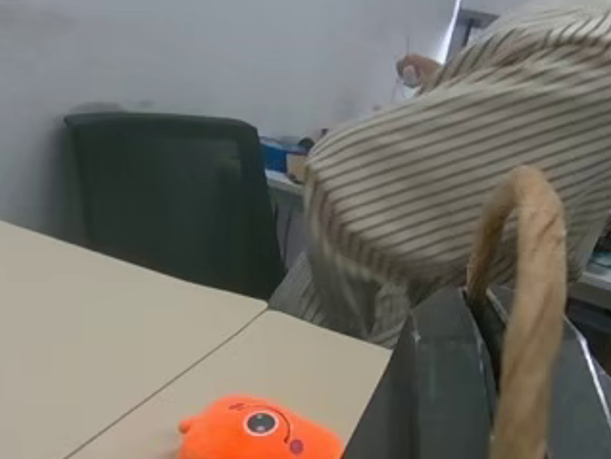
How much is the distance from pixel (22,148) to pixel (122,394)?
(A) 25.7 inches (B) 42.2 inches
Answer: A
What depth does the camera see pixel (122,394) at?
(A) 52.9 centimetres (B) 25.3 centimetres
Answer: A
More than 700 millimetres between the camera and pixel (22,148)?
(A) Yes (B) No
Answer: A
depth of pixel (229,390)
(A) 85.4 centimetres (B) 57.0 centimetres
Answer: B
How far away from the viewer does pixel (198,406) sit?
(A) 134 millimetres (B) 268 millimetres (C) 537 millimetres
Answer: C
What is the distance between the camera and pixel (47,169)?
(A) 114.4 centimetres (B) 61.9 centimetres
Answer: A
